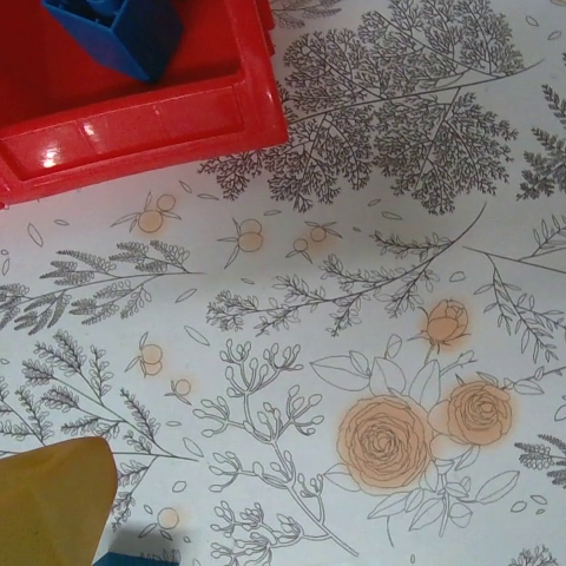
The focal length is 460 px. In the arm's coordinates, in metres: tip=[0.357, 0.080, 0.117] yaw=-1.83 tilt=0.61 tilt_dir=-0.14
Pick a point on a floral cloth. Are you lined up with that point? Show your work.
Floral cloth: at (341, 342)
Spot straight below the gripper: (360, 406)
Offset right in the image ≈ -0.007 m
Offset up in the image ≈ 0.027 m
Image right, in the arm's axes = (cos(yaw), sin(yaw)) = (cos(-1.83), sin(-1.83)) = (-0.256, -0.967)
Image up, in the arm's axes = (-sin(yaw), cos(yaw)) = (0.967, -0.256)
Move = offset right × image right + offset up × image up = -0.007 × (-0.256, -0.967) + 0.027 × (0.967, -0.256) = (0.028, 0.000) m
Target = tip + move = (0.357, 0.080) + (0.028, 0.000) = (0.385, 0.080) m
Length of the move = √(0.028² + 0.000²) = 0.028 m
Lined up (within 0.02 m)? 0.028 ≥ 0.02, so no
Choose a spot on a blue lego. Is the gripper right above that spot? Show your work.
Blue lego: at (131, 35)
Spot straight below the gripper: (360, 406)
Offset right in the image ≈ -0.087 m
Offset up in the image ≈ 0.149 m
Image right, in the arm's axes = (cos(yaw), sin(yaw)) = (cos(-1.83), sin(-1.83)) = (-0.256, -0.967)
Image up, in the arm's axes = (-sin(yaw), cos(yaw)) = (0.967, -0.256)
Move = offset right × image right + offset up × image up = -0.087 × (-0.256, -0.967) + 0.149 × (0.967, -0.256) = (0.166, 0.046) m
Target = tip + move = (0.357, 0.080) + (0.166, 0.046) = (0.523, 0.126) m
Length of the move = √(0.166² + 0.046²) = 0.172 m
Lined up (within 0.02 m)? 0.172 ≥ 0.02, so no
